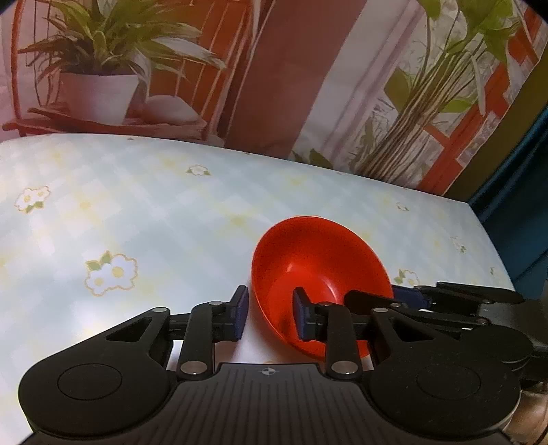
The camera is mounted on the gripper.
Depth estimate for pixel (324,49), please. Answer: 26.5 cm
Depth estimate for the table at (136,212), please. Answer: 20.2 cm
Depth estimate for the red bowl at (318,270), please. Answer: 20.4 cm
Depth estimate for pixel (186,237), please. Answer: 20.5 cm
